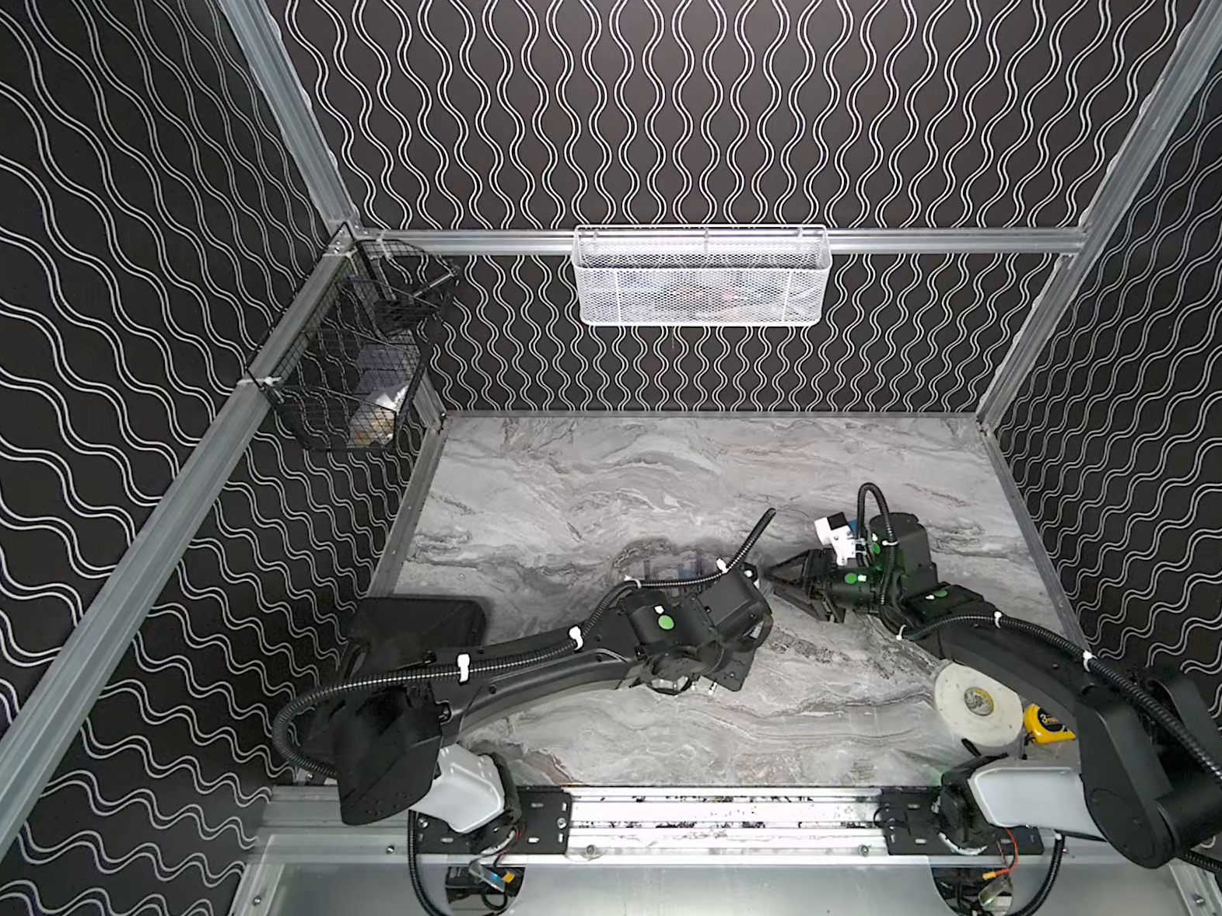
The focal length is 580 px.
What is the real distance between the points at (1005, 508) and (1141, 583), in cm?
27.2
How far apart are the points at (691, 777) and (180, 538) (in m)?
0.67
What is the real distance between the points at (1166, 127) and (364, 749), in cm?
120.6
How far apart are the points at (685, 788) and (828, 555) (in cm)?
37.5
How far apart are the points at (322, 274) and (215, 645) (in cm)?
53.6
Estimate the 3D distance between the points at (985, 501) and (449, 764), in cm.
99.4
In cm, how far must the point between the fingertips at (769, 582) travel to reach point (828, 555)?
11.0
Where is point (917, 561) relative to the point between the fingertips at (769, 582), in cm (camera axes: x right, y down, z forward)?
15.2, -5.3, -15.2
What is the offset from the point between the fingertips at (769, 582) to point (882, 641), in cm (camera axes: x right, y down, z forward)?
19.0, 10.9, 7.8
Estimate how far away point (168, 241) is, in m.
0.61
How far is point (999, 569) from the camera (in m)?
1.01
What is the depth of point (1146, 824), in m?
0.42
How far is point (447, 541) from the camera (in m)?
1.04
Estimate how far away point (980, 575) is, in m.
0.99
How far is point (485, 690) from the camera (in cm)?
44.8
